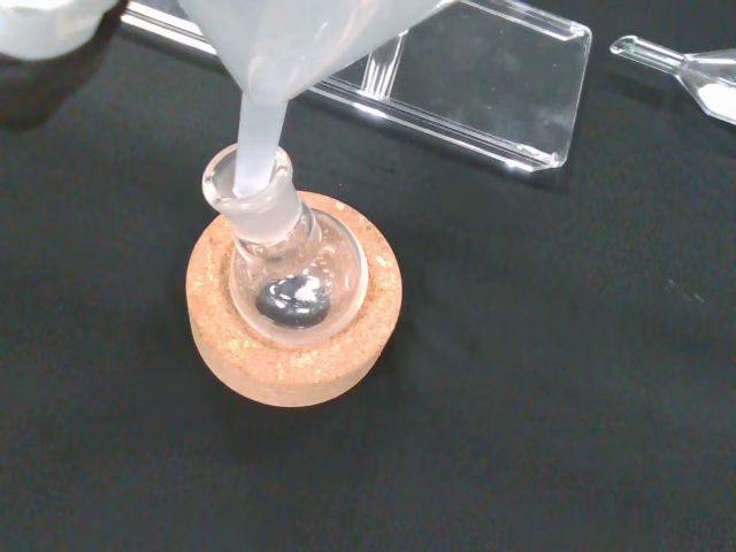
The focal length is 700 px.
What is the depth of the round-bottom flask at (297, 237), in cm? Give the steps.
Actual size ≈ 4.1 cm
Endpoints: (232, 255), (344, 225)
Apparent size = sqrt((344 - 232)^2 + (255 - 225)^2) = 116 px
Depth = focal length * actual size / apparent size = 700 * 4.1 / 116 = 24.7 cm
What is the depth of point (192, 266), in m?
0.249
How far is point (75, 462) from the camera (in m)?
0.241
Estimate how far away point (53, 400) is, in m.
0.249
